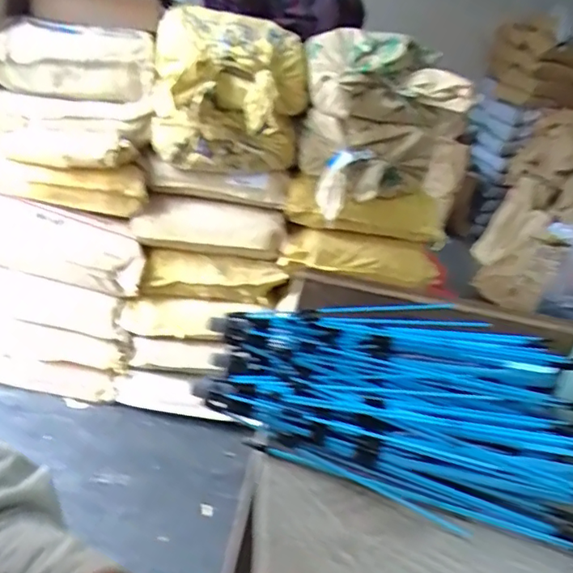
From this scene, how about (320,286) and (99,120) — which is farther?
(99,120)

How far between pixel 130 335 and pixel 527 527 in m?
1.245

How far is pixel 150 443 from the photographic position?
148.5cm

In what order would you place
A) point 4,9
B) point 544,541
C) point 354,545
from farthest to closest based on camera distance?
point 4,9, point 544,541, point 354,545

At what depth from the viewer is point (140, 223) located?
1404mm

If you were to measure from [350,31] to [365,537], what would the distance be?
1.259 meters

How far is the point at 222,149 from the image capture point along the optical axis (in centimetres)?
132.9

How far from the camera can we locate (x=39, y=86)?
50.16 inches

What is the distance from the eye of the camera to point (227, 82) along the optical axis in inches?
49.32

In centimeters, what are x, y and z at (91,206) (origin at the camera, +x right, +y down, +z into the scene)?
(-48.8, -19.9, 135.7)

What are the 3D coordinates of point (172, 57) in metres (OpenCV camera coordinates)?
(-0.267, -0.536, 1.275)

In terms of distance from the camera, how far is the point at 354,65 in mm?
1280

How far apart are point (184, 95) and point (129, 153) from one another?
0.238 meters

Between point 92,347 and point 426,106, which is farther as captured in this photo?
point 92,347

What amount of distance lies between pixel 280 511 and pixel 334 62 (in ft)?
3.667

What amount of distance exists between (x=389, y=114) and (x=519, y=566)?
1.181 m

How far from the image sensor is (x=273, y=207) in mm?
1433

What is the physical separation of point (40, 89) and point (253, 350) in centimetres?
110.7

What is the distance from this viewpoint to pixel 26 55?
1.250 meters

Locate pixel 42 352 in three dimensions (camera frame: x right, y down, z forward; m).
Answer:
(-0.675, 0.183, 1.505)

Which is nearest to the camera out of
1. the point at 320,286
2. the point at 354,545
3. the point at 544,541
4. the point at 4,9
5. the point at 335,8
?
the point at 354,545

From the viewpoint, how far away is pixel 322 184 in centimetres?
132.5

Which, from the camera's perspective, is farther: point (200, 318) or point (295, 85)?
point (200, 318)
